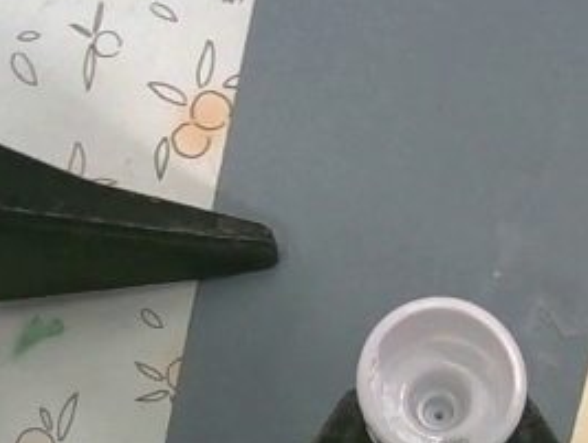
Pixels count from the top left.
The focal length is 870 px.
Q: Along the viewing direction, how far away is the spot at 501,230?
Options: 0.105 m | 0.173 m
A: 0.173 m
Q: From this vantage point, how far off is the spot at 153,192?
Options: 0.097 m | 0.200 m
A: 0.200 m
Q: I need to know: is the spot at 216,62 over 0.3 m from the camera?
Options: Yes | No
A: No
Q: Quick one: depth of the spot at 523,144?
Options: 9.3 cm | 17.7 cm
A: 17.7 cm
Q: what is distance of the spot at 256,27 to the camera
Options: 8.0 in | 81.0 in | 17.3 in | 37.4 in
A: 8.0 in
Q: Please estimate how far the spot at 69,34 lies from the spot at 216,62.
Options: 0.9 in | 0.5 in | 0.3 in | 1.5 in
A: 1.5 in
